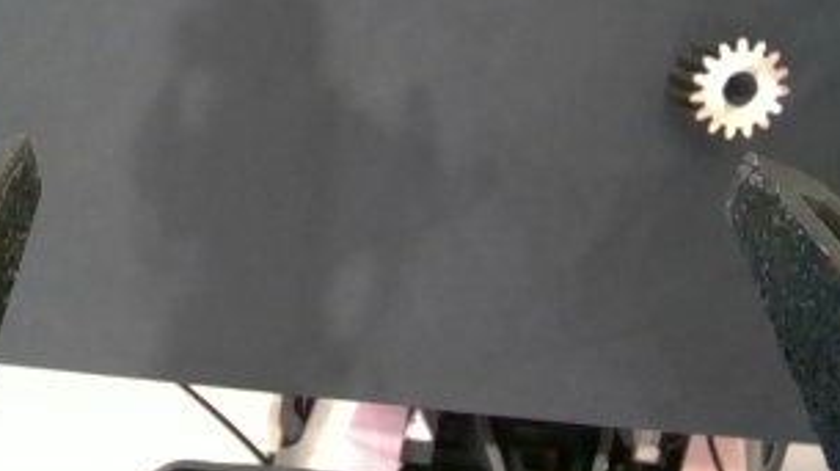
The physical width of the smaller gear at (x=731, y=78) comes out to 1.7 inches.
From where the picture was taken, the smaller gear at (x=731, y=78) is about 15.2 inches away.
